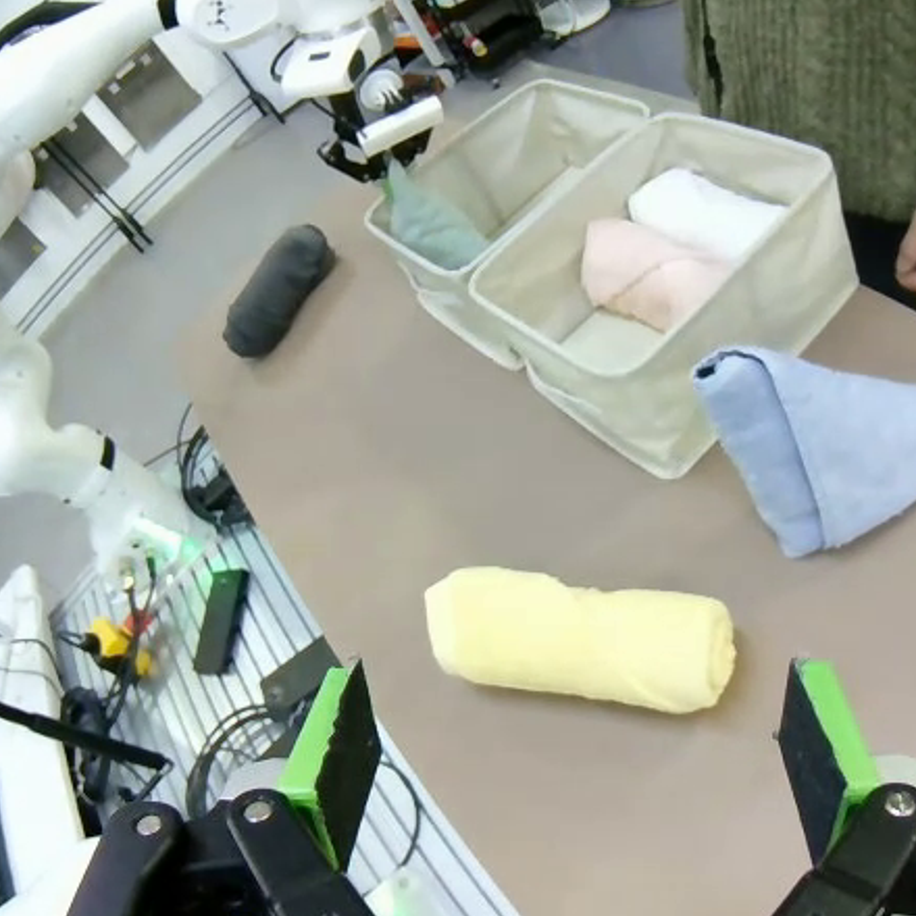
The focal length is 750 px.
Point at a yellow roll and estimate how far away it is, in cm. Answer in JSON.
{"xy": [654, 650], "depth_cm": 49.2}
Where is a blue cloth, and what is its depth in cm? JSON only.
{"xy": [835, 448], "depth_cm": 48.1}
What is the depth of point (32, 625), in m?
1.037
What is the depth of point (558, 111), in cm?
82.8
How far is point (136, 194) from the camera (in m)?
3.735
